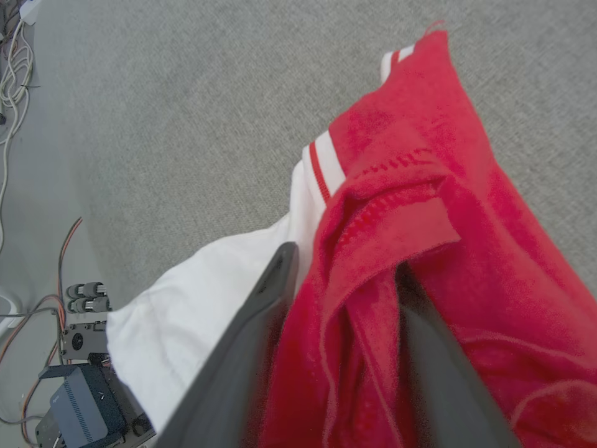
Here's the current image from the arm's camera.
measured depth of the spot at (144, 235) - 194 mm
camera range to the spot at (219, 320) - 132 mm
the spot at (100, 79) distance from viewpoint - 247 mm
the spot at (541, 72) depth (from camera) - 107 mm
